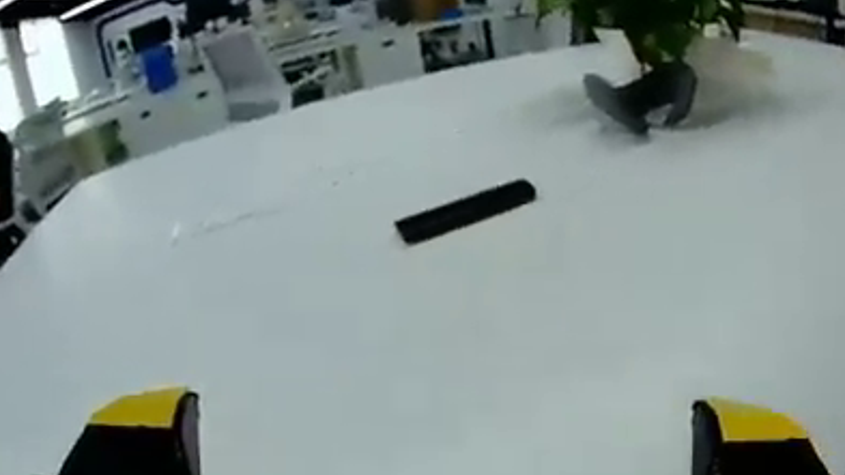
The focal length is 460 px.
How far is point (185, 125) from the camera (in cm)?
224.5
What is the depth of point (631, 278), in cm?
33.1
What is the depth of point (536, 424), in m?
0.230
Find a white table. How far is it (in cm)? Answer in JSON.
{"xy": [385, 375], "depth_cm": 28.4}
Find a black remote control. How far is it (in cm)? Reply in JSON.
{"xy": [465, 209], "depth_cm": 46.4}
